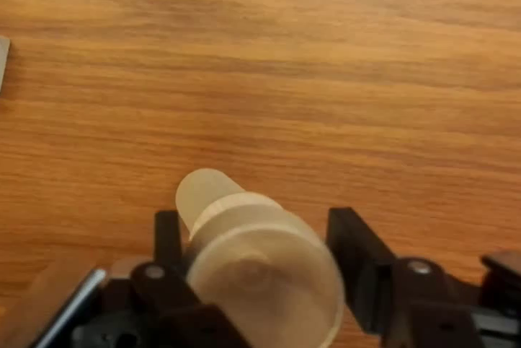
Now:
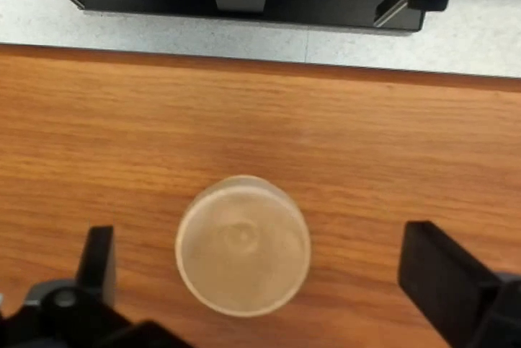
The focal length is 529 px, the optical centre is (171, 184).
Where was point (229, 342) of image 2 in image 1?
[154, 30]
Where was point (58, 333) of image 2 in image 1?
on the gripper
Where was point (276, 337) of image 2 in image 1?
[202, 22]
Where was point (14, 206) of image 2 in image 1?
out of view
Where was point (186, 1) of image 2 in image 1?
out of view
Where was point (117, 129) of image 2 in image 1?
out of view
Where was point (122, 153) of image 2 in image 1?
out of view
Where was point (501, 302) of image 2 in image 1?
on the gripper
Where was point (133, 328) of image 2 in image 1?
on the gripper
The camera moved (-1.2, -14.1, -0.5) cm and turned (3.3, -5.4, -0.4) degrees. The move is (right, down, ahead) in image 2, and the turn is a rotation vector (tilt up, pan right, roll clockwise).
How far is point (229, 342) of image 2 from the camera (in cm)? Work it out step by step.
Match in image 1: (154, 30)
Lens distortion: small
Corrected for the turn = (154, 30) rotated by (-3.3, 5.4, 0.4) degrees = (205, 62)
Shift in y = 62 - 342 = -280 px
Pixels from centre = 62 - 184 = -122 px
Depth = (focal length · move down - pixels from centre · move ahead) / shift = (529 · (-14.1) - (-122) · (-0.5)) / (-280) = (-7458.9 - 61) / (-280) = -7519.9 / (-280) = 26.9 cm
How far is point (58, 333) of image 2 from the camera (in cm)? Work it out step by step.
Match in image 1: it moves with the camera, so can't triangulate
Estimated depth ≈ 10.6 cm
